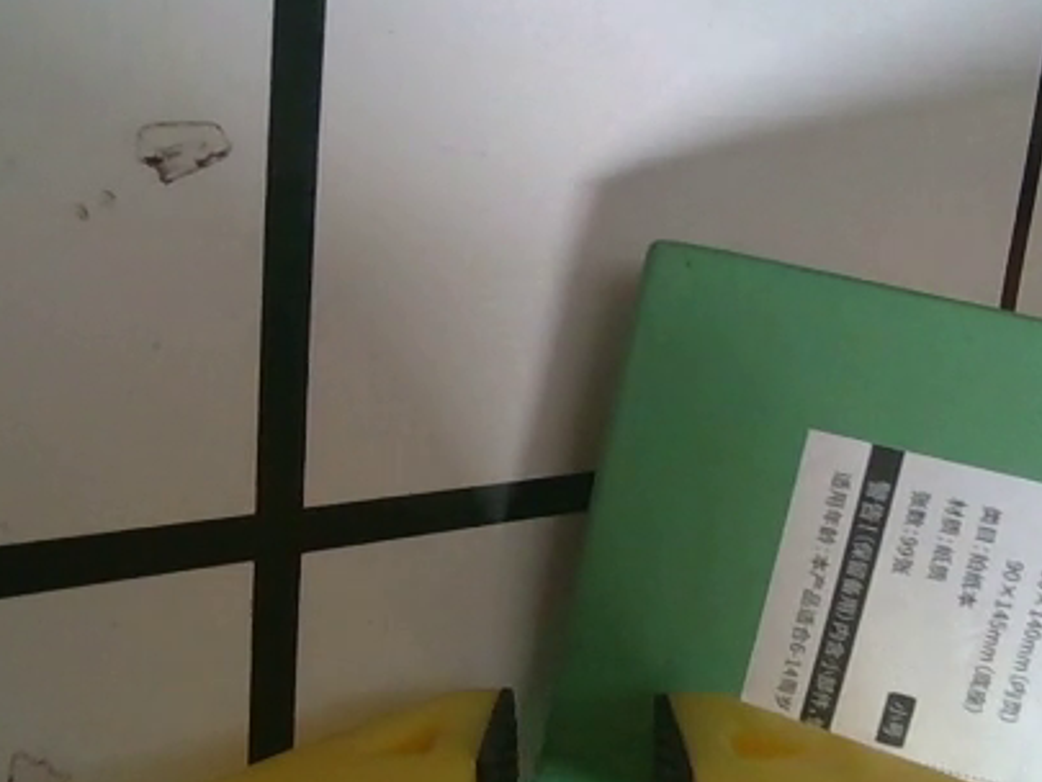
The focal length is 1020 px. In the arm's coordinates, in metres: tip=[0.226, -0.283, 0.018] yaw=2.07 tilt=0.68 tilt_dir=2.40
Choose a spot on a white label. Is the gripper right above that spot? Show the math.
White label: at (1038, 621)
Spot straight below the gripper: (584, 739)
Gap right in the image ≈ 0.031 m
Gap up in the image ≈ 0.013 m
Image right, in the arm's axes = (cos(yaw), sin(yaw)) = (cos(2.07), sin(2.07)) = (-0.479, 0.878)
Image up, in the arm's axes = (-sin(yaw), cos(yaw)) = (-0.878, -0.479)
Move = gap right × image right + gap up × image up = 0.031 × (-0.479, 0.878) + 0.013 × (-0.878, -0.479) = (-0.026, 0.021) m
Goal = tip + move = (0.226, -0.283) + (-0.026, 0.021) = (0.200, -0.262) m
Length of the move = √((-0.026)² + 0.021²) = 0.033 m
Lined up (within 0.02 m)? 0.033 ≥ 0.02, so no
